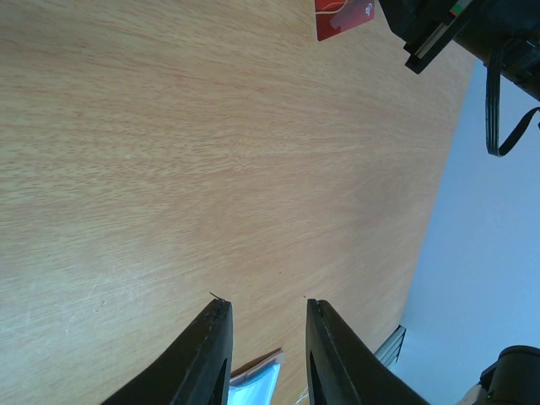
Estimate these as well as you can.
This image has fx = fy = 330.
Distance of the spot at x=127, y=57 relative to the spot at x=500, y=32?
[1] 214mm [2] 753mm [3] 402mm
[1] 214mm
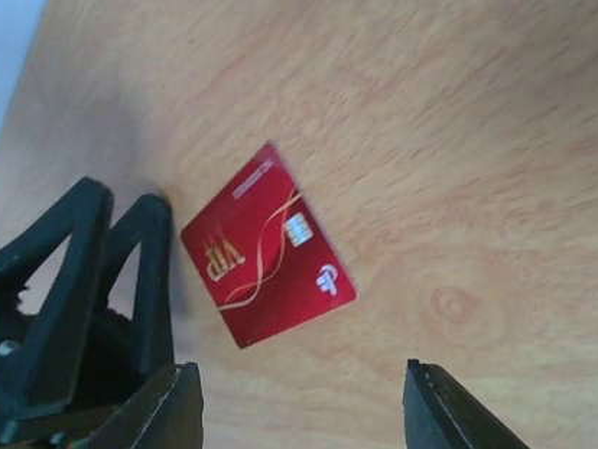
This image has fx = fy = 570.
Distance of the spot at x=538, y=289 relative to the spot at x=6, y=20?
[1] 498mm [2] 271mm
[2] 271mm
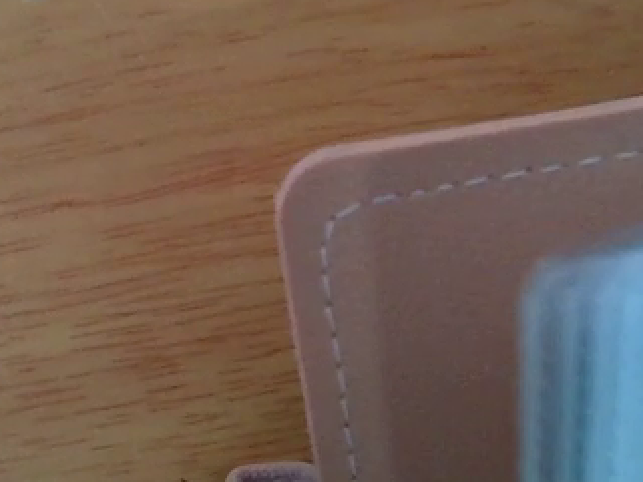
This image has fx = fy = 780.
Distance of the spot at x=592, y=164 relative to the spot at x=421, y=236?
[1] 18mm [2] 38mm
[1] 18mm
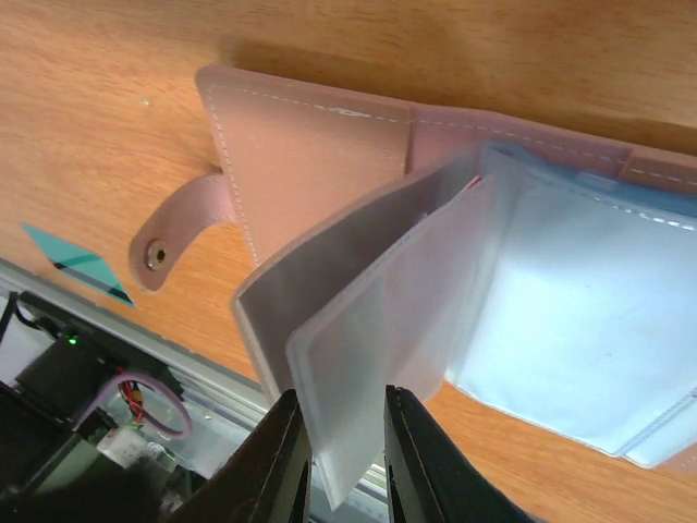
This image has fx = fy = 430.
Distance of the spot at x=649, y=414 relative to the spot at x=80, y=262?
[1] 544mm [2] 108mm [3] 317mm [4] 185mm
[3] 317mm
